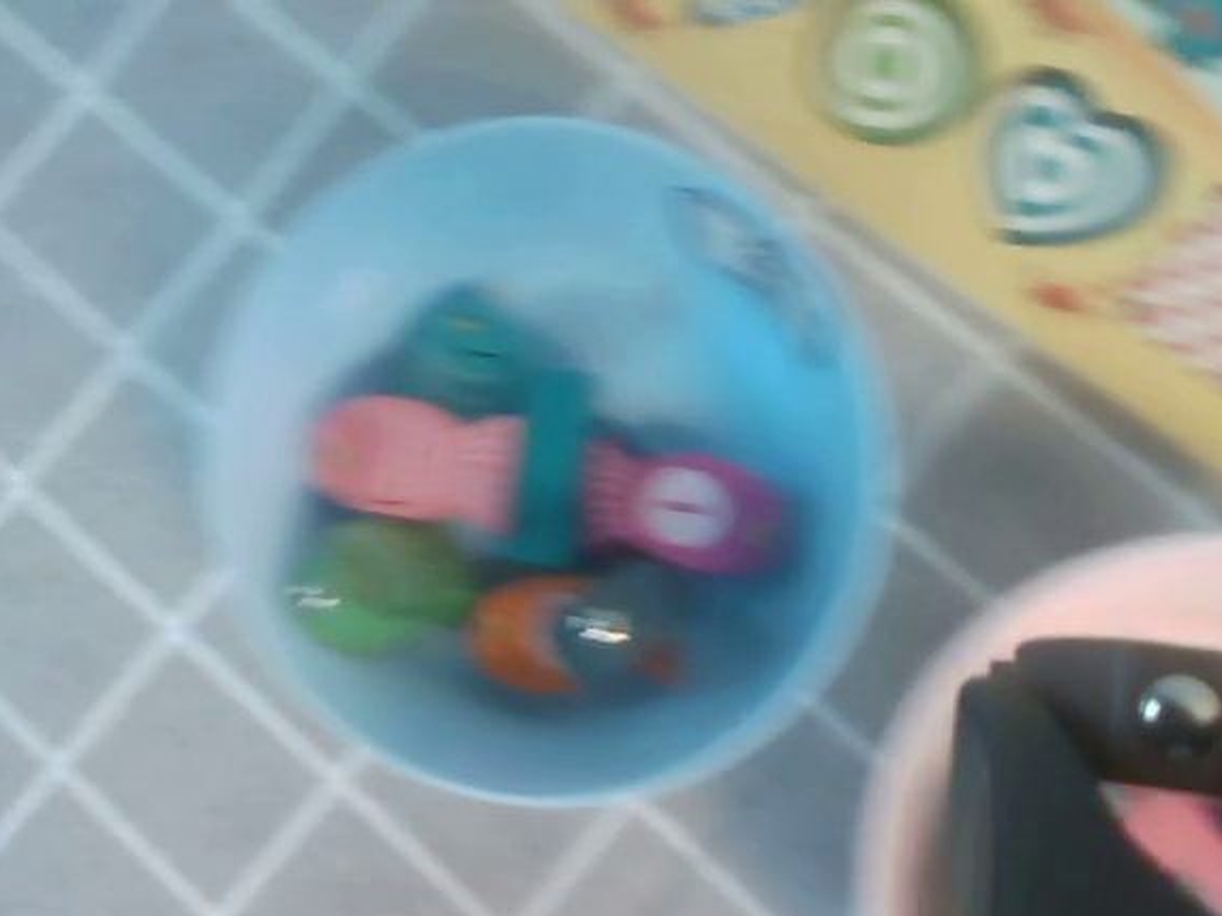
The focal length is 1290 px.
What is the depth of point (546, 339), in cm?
26.9
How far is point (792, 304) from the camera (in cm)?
23.6
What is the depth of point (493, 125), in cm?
23.1
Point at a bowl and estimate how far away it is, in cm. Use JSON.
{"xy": [662, 279], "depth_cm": 26.2}
